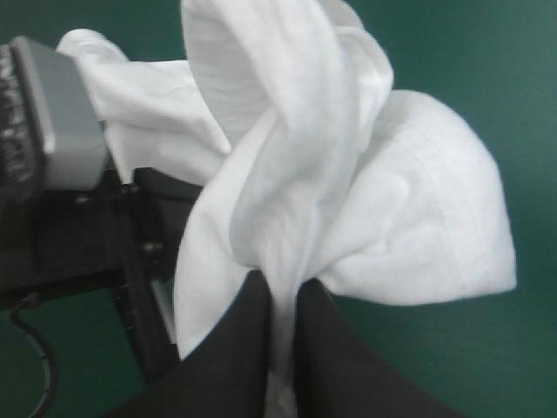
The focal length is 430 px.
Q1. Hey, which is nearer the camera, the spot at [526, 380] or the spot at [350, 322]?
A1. The spot at [526, 380] is closer to the camera.

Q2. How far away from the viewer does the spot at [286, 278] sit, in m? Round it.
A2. Roughly 0.11 m.

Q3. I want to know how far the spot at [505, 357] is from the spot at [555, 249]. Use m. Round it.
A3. Roughly 0.06 m.

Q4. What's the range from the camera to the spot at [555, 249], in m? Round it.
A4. Depth: 0.20 m.

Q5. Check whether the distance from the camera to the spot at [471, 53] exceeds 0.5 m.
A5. No

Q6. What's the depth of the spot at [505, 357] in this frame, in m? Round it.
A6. That's 0.21 m.

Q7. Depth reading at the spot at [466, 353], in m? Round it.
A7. It's roughly 0.22 m from the lens.

